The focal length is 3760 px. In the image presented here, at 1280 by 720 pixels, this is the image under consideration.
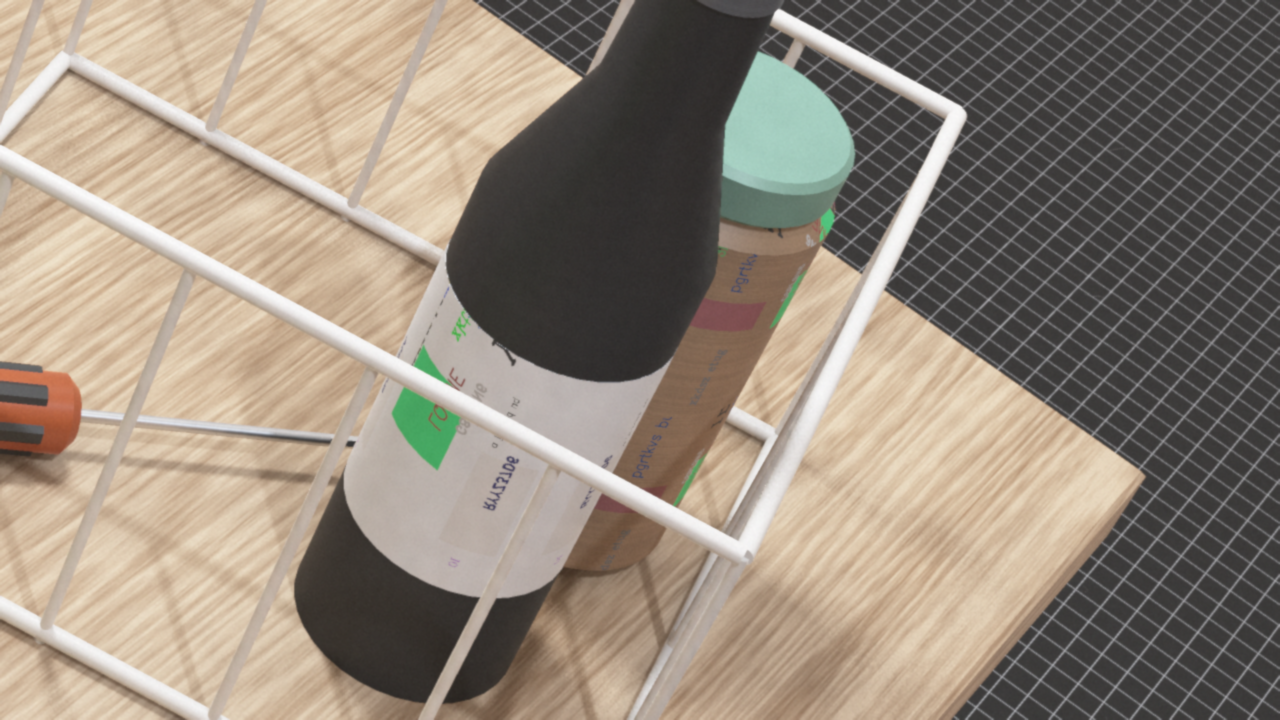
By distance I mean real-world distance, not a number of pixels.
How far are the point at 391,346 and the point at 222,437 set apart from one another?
0.071m

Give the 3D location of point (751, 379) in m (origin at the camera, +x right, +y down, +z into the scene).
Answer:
(0.032, 0.006, 1.092)

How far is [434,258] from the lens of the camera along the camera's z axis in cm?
107.1

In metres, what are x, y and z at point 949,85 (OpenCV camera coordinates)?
(0.209, -0.185, 2.542)

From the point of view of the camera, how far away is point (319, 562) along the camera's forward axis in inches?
37.04

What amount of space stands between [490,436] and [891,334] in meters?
0.272

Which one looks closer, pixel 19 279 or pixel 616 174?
pixel 616 174

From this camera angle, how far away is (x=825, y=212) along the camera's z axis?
3.072ft

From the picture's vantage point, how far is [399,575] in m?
0.919

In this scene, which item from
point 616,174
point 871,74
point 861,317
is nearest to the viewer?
point 616,174

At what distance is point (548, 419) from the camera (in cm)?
88.2

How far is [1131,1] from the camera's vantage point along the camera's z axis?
8.911 ft

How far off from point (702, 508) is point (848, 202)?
1367 millimetres

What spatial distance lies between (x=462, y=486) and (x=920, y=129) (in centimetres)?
161.7

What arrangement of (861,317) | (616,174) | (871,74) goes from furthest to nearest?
(871,74), (861,317), (616,174)

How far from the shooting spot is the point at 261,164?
3.516 feet

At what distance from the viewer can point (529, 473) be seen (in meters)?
0.894

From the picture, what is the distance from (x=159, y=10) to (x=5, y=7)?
4.9 centimetres

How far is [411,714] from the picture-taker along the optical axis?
941 mm

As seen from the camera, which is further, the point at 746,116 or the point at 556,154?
the point at 746,116

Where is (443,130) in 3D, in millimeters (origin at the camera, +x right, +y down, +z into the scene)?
(-59, -69, 1123)

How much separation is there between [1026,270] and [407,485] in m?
1.543
